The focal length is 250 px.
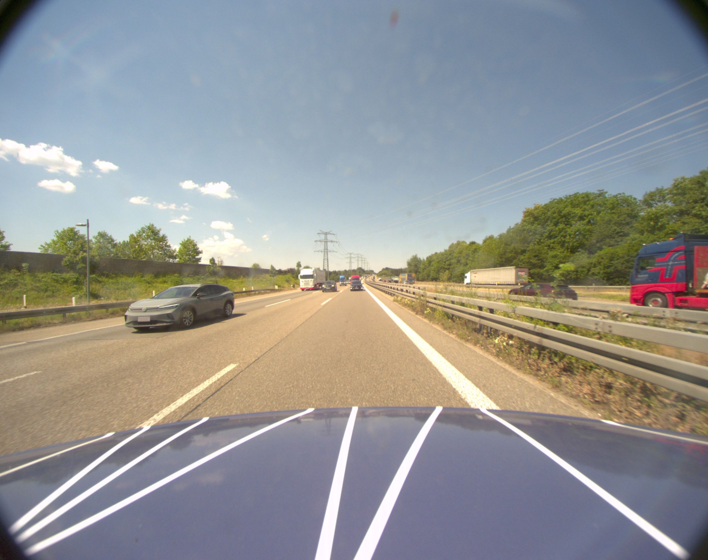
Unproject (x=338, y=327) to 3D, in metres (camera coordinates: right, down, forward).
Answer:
(-0.59, 1.59, 8.88)

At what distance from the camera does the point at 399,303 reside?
53.4 ft

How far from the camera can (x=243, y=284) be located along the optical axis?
54.0 m

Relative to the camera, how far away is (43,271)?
26112 millimetres

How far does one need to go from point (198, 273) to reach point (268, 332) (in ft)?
150

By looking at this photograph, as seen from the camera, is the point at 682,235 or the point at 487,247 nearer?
the point at 682,235

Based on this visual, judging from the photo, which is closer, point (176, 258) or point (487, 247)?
point (176, 258)

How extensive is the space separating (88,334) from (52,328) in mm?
3382

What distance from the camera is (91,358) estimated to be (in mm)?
5957

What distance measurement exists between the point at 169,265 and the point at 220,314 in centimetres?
3850

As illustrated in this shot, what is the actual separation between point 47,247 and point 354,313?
64544 mm

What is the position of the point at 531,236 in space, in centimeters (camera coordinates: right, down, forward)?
(3748, -976, 5290)

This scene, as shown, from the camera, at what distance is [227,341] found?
24.0 ft

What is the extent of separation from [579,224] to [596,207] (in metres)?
5.45

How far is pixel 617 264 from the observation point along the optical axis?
36012 mm

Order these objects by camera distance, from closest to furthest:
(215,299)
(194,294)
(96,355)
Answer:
(96,355) < (194,294) < (215,299)

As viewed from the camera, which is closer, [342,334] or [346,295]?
[342,334]

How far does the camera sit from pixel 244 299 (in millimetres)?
26308

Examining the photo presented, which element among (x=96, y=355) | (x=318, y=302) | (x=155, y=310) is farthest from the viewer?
(x=318, y=302)

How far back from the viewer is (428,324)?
8905 millimetres

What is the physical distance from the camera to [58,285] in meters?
25.9

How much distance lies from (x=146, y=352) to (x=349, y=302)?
41.3 feet

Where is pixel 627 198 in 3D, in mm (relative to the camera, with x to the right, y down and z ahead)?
(48352, -14917, 44201)
